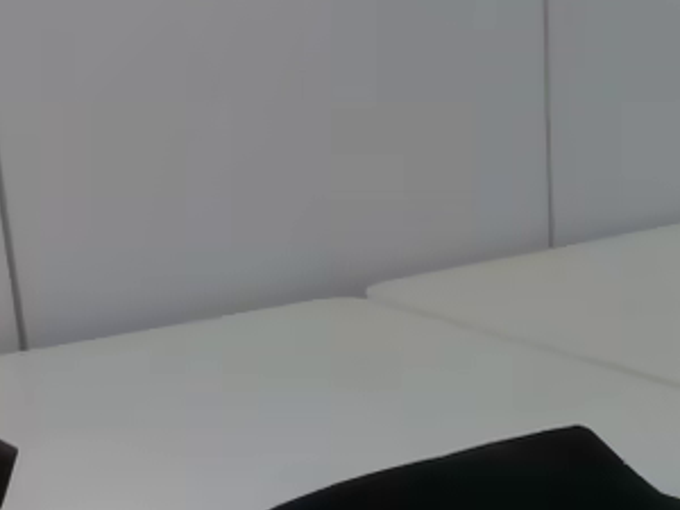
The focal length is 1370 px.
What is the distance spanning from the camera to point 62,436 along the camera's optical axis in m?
0.644

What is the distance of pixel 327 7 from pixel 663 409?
15.49 inches

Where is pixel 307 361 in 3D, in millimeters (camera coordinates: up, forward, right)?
(-58, 750, -18)

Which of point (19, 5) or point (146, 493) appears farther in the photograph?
point (19, 5)

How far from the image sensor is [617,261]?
96.0cm

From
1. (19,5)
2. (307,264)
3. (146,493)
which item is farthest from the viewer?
(307,264)

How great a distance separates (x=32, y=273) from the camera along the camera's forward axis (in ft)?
2.724

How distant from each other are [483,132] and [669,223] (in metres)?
0.200

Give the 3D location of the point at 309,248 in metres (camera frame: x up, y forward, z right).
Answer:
(0.004, 0.918, -0.020)

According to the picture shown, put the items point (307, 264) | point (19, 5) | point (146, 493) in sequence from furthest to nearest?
point (307, 264), point (19, 5), point (146, 493)

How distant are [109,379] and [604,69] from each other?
18.47 inches

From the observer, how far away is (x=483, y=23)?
958 mm

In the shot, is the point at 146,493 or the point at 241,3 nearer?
the point at 146,493

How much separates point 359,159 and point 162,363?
232 millimetres

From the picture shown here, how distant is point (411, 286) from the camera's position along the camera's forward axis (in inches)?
36.13

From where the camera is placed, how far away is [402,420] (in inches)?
24.82

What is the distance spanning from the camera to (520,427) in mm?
606

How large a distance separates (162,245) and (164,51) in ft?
0.384

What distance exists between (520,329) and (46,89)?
0.303m

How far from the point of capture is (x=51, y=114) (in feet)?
2.697

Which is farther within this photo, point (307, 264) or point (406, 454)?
point (307, 264)

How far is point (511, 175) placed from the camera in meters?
0.992

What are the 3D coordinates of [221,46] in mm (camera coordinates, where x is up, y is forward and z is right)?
(126, 866, -71)
